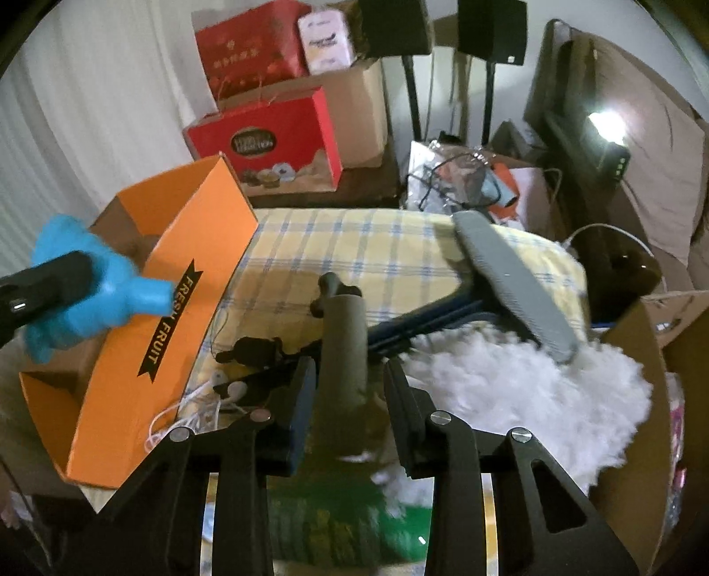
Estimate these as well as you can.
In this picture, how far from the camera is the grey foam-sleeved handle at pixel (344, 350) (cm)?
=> around 15.5 cm
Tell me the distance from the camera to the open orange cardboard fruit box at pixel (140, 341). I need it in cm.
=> around 14.3 cm
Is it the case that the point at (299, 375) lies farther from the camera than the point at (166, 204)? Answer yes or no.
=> no
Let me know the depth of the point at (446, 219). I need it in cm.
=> around 25.5 cm
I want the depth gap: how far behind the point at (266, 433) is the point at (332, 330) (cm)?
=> around 9.1 cm
